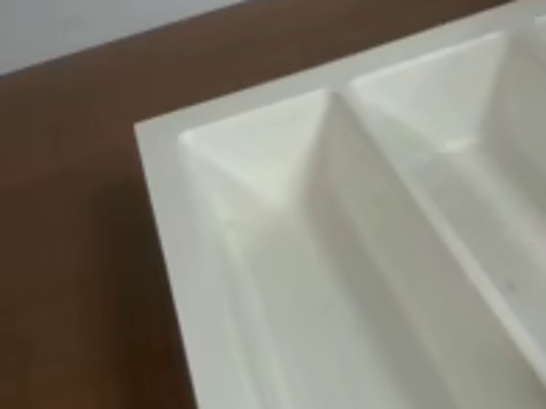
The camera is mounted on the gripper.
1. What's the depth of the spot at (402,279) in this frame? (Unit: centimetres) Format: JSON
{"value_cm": 35.5}
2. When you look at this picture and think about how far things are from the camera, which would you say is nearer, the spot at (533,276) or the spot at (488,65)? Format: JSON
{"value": "spot at (533,276)"}
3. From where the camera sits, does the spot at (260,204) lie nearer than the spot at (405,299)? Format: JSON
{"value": false}
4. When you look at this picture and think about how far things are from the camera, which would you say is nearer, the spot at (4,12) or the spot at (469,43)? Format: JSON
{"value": "spot at (469,43)"}
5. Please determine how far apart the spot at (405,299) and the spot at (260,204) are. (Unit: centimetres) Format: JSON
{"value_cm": 8.9}
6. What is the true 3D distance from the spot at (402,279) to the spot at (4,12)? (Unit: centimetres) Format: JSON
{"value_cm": 36.0}
